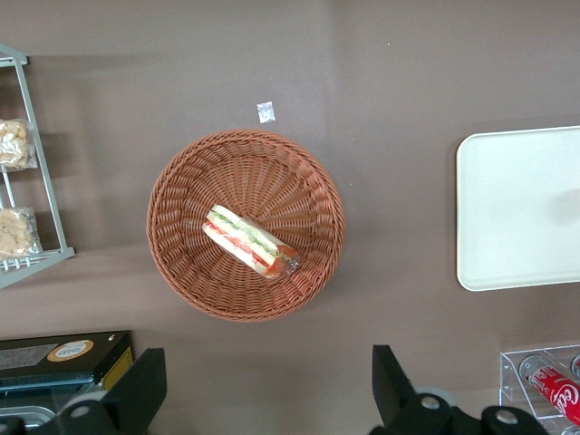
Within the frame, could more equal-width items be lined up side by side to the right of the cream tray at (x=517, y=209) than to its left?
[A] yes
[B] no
B
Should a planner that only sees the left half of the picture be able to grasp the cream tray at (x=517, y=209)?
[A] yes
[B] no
B
